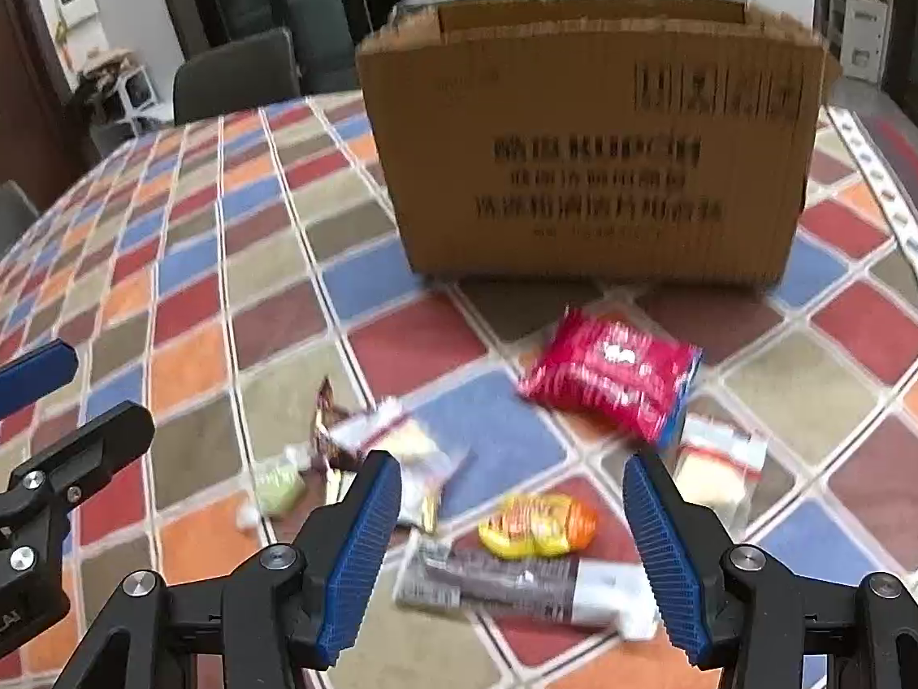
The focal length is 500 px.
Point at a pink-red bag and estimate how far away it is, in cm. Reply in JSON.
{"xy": [611, 375], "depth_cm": 22.3}
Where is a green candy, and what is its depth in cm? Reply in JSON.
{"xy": [278, 485], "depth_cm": 21.5}
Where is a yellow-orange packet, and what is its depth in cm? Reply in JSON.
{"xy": [538, 526], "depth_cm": 18.1}
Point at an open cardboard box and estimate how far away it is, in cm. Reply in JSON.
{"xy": [595, 148], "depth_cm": 22.8}
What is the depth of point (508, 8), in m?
0.303
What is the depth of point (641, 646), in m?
0.157
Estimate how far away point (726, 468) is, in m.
0.194
